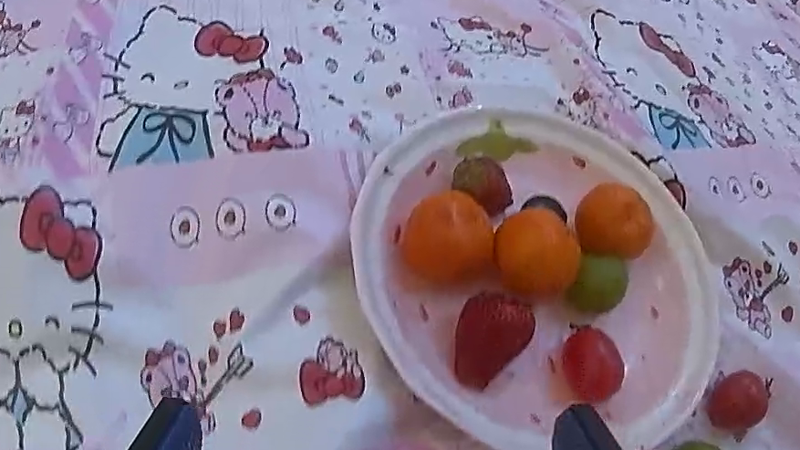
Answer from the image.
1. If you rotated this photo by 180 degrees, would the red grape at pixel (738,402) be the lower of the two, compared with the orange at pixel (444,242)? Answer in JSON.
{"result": "no"}
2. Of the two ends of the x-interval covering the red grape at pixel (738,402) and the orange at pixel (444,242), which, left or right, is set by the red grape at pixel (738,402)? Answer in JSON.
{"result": "right"}
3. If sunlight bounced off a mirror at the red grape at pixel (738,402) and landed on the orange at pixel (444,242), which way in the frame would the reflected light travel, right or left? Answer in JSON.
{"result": "left"}
